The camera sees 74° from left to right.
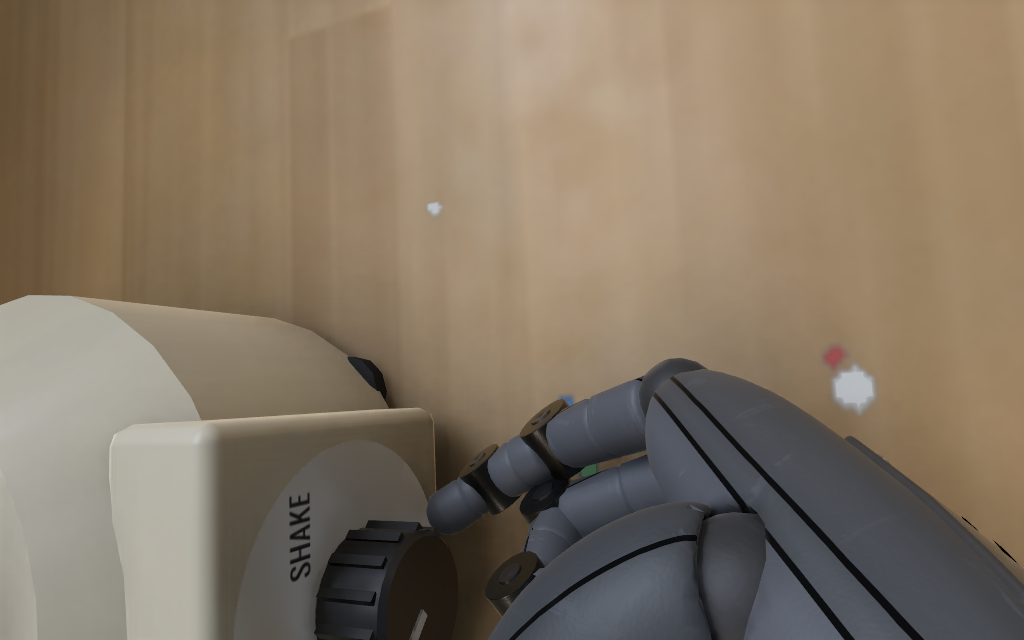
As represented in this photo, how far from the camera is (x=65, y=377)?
5.49 inches

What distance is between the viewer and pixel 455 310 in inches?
7.75

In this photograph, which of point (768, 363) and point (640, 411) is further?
point (768, 363)

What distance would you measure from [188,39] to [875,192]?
0.781 feet

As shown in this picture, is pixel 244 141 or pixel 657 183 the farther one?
pixel 244 141

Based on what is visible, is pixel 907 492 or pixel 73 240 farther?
pixel 73 240

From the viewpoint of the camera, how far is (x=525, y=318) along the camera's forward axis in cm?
18.7

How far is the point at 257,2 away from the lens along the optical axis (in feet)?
0.790

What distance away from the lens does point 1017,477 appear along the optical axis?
0.138 meters

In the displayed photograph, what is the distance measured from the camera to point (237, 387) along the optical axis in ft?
0.507

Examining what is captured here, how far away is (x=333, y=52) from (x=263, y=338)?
0.101 meters

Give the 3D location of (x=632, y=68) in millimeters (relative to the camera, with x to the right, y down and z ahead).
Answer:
(32, -66, 180)

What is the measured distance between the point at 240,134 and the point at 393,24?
0.069 meters

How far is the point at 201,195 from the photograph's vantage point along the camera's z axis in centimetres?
24.5

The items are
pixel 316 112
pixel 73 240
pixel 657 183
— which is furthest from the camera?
pixel 73 240

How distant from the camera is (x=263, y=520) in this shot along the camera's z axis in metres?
0.127

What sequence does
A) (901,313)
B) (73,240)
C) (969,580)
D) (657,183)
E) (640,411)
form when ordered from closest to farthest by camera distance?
(969,580) → (640,411) → (901,313) → (657,183) → (73,240)

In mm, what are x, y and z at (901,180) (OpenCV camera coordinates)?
(86, -31, 151)

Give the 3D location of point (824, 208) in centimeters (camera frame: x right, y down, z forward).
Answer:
(7.2, -2.6, 15.7)

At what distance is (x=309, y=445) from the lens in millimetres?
140

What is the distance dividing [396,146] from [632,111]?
0.074 meters

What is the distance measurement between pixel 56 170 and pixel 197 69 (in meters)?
0.085

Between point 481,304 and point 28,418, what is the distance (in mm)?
107
